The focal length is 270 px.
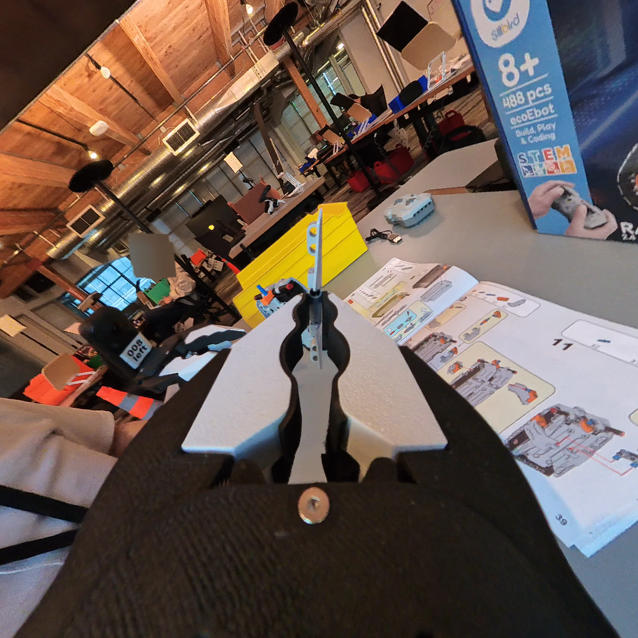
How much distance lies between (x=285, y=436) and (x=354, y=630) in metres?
0.039

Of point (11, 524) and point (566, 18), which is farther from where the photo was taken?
point (11, 524)

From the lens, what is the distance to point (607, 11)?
0.139 m

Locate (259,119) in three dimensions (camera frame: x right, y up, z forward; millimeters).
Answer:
(-410, 1365, 1828)

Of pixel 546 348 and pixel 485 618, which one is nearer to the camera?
pixel 485 618

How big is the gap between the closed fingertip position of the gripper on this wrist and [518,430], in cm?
15.3

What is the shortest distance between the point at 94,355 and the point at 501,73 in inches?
155.86

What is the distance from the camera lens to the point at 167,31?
3979 mm

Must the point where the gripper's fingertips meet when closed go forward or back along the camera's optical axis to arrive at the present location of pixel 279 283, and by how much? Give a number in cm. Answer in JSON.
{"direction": "forward", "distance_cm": 18.4}

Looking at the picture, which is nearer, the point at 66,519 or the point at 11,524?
the point at 11,524

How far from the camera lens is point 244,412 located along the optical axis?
2.85 inches

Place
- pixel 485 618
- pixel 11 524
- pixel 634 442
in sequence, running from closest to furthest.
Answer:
pixel 485 618
pixel 634 442
pixel 11 524

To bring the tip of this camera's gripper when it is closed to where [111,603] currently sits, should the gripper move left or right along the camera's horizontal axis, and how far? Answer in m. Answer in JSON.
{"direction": "left", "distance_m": 0.029}

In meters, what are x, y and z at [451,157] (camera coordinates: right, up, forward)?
(0.314, 0.382, 0.634)

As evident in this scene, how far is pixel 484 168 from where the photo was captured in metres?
0.480

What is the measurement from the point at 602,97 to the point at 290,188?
7.815 feet

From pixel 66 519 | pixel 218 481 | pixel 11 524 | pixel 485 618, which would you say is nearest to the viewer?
pixel 485 618

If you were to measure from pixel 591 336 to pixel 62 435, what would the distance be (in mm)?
573

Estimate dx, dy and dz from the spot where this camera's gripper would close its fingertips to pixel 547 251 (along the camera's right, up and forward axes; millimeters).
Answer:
(223, 53, 106)

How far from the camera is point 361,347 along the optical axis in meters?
0.096

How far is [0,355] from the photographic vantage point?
476.3 centimetres

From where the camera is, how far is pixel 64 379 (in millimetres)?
2388

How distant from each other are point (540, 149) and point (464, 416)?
26.3cm

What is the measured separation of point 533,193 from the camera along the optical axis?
0.834ft

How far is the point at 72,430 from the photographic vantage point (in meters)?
0.381

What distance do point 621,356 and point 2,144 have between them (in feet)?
19.934

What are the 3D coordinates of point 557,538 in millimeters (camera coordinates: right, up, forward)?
(115, -106, 130)
